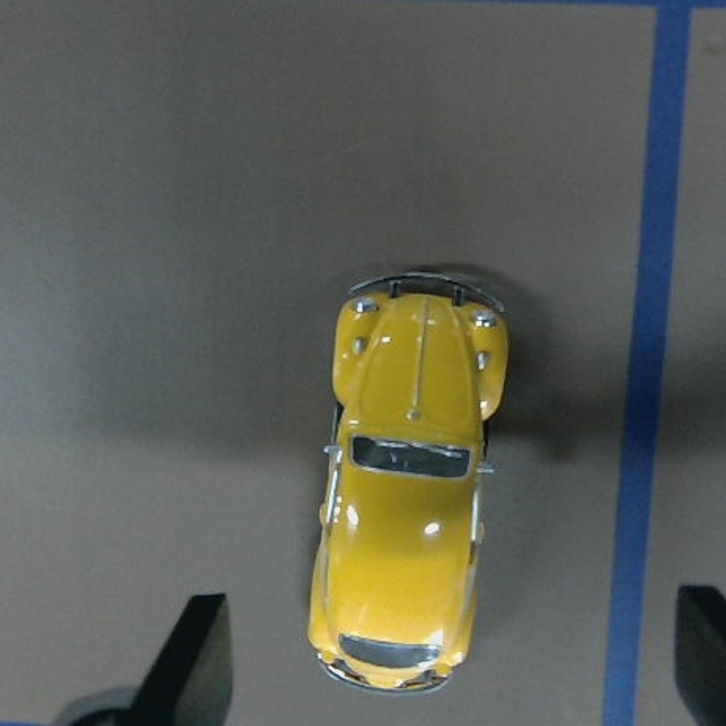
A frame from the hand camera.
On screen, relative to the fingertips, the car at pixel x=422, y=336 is higher.
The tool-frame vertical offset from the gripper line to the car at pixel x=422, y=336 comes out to 5.8 centimeters up.
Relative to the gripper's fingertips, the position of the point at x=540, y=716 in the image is lower.
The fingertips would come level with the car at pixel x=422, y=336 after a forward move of 3.9 centimeters.
